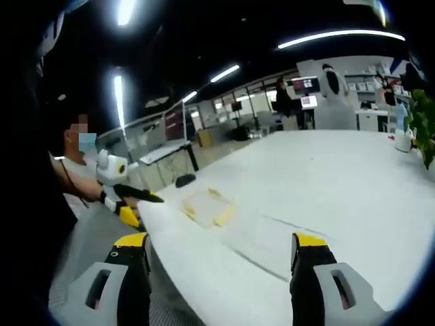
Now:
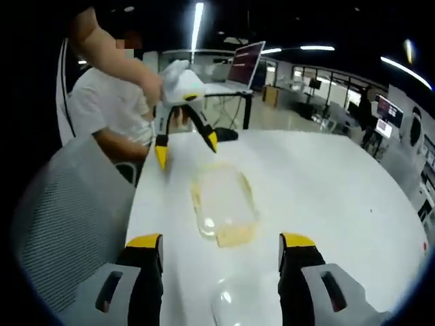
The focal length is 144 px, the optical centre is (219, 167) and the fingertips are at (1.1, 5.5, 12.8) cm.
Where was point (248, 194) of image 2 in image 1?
[219, 197]
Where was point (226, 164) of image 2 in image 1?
[198, 192]
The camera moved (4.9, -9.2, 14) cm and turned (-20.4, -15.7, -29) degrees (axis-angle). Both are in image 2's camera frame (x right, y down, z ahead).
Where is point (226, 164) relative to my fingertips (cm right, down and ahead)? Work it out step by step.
In image 1: (198, 192)
Lens distortion: small
Without the rotation = (198, 192) rotated by (20.4, 15.7, 29) degrees = (240, 139)
Parallax in y = 139 − 164 = -25 px
Pixels from centre = 139 − 167 = -28 px
Depth = (focal length × move down − pixels from centre × move ahead) / parallax = (144 × (-9.2) − (-28) × 14) / (-25) = (-1324.8 − (-392)) / (-25) = -932.8 / (-25) = 37.3 cm
Right of the camera = (x − centre x) × depth / focal length = (226 − 219) × 37.3 / 144 = 1.8 cm
Down from the camera = (y − centre y) × depth / focal length = (164 − 167) × 37.3 / 144 = -0.8 cm
Offset = (right, down, depth) − fingertips = (1.8, -0.8, 37.3) − (1.1, 5.5, 12.8) = (0.7, -6.3, 24.5) cm
Between the fingers? no
